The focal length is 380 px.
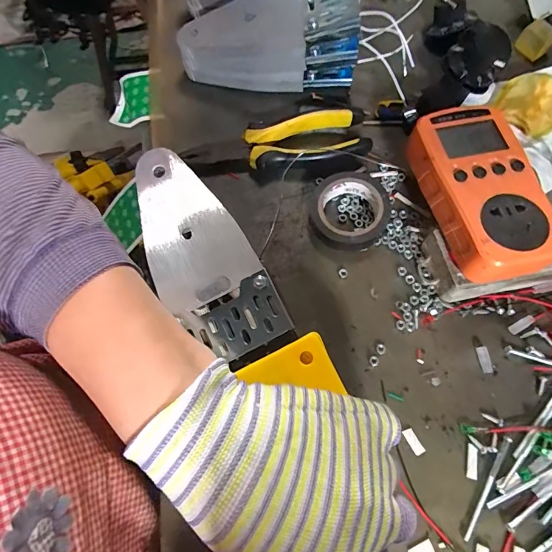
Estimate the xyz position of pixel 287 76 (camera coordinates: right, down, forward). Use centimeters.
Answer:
(1.0, -17.9, 34.1)

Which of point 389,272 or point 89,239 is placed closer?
point 89,239

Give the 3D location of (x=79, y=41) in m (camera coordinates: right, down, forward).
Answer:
(-0.784, -0.936, 1.513)

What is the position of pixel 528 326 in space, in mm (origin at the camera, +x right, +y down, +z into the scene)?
(190, 38, 286)

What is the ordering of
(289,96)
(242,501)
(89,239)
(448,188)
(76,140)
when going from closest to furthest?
1. (242,501)
2. (89,239)
3. (448,188)
4. (289,96)
5. (76,140)

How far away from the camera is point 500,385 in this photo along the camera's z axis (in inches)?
10.80

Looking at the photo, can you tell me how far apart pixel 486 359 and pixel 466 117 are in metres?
0.177

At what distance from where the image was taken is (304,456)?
0.174 meters

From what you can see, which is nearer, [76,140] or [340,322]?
[340,322]

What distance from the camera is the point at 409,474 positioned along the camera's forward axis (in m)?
0.256

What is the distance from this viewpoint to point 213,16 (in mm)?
331

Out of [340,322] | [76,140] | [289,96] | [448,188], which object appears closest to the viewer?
[448,188]

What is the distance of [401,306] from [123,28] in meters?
1.643

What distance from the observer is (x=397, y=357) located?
0.921ft

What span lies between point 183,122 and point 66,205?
6.88 inches

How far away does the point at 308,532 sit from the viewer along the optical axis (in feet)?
0.528

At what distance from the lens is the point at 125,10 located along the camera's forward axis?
4.444ft

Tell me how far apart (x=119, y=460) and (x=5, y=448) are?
0.079 metres

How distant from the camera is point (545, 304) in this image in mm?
290

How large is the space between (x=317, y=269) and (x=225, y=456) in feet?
0.554

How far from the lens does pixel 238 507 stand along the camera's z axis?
16.6 cm

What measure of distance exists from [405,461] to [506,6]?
0.509 m

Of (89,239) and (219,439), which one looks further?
(89,239)
